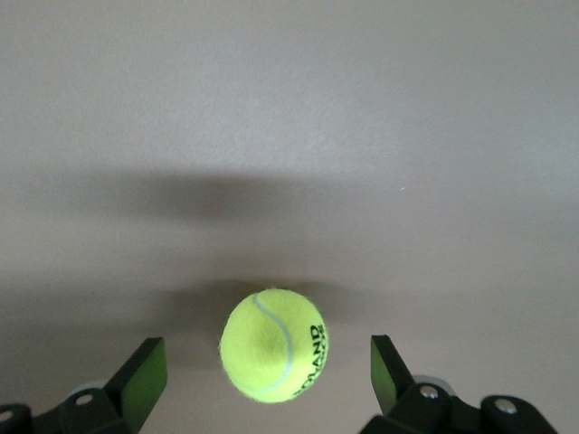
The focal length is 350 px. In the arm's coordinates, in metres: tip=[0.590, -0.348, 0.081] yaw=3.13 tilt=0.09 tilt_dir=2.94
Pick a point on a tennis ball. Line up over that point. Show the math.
Tennis ball: at (274, 339)
Spot straight below the gripper: (265, 302)
Offset right in the image ≈ 0.005 m
Offset up in the image ≈ -0.016 m
Image right, in the arm's axes = (cos(yaw), sin(yaw)) = (cos(3.13), sin(3.13)) = (-1.000, 0.012)
Image up, in the arm's axes = (-sin(yaw), cos(yaw)) = (-0.012, -1.000)
Move = offset right · image right + offset up · image up = 0.005 · (-1.000, 0.012) + (-0.016) · (-0.012, -1.000) = (-0.005, 0.016) m
New position = tip + move = (0.590, -0.348) + (-0.005, 0.016) = (0.585, -0.332) m
Distance to move = √((-0.005)² + 0.016²) = 0.017 m
Lined up already (within 0.02 m)? 0.017 < 0.02, so yes
